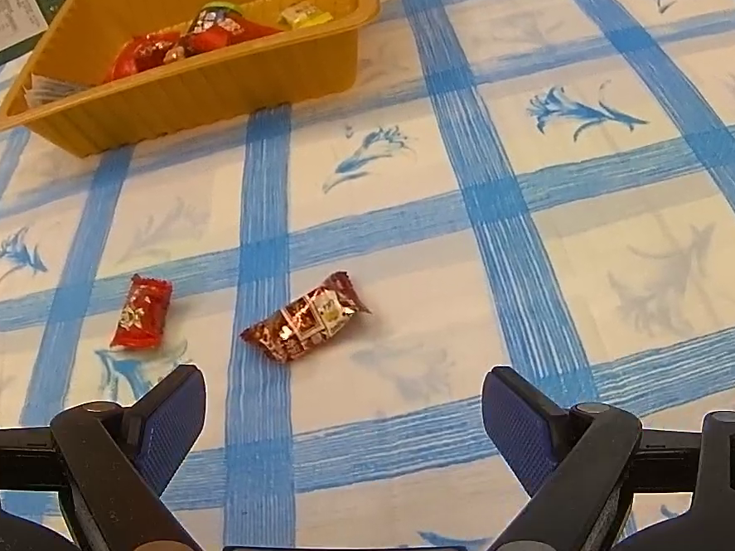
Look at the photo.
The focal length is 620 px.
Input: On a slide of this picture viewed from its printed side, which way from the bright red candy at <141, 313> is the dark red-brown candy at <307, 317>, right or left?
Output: right
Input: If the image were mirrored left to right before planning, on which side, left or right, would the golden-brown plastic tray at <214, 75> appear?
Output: right
